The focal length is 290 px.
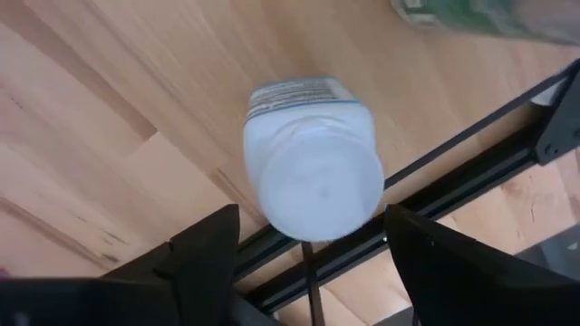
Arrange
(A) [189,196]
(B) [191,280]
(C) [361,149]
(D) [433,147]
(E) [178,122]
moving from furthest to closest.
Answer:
(A) [189,196] → (E) [178,122] → (D) [433,147] → (C) [361,149] → (B) [191,280]

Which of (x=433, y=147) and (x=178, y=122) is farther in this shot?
(x=178, y=122)

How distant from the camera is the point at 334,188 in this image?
0.094m

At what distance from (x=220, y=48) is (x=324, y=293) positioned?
0.824 ft

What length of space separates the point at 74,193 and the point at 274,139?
0.215 metres

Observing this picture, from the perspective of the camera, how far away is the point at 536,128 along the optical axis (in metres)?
0.212

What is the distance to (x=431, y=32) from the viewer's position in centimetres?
15.6

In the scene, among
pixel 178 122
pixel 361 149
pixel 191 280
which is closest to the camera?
pixel 191 280

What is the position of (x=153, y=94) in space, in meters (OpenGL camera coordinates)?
(-0.093, 0.049, -0.203)

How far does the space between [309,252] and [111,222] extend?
17.3cm

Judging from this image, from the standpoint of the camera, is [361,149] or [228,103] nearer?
[361,149]

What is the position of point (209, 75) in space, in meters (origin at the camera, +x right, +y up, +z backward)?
(-0.042, 0.048, -0.157)

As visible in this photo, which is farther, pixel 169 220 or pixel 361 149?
pixel 169 220

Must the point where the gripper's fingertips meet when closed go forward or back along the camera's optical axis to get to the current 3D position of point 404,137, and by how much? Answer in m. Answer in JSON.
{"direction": "forward", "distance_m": 0.073}

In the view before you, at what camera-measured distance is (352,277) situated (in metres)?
0.290

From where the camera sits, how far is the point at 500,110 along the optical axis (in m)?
0.181

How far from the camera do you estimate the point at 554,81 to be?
0.182 metres

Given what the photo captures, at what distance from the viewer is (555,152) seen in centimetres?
21.3

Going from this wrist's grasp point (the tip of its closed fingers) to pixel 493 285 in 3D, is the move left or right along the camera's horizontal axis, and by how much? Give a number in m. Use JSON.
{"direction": "right", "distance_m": 0.030}

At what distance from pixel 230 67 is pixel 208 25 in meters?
0.022

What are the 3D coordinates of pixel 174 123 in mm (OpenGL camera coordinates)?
(-83, 30, -213)

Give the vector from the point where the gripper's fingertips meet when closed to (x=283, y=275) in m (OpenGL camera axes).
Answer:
(-0.016, -0.086, -0.170)

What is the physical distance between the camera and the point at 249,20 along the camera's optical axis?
146 mm

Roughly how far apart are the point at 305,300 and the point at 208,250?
251 millimetres

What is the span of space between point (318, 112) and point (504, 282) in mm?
69

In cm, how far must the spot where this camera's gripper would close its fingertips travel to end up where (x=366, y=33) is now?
10.3

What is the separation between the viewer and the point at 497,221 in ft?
0.897
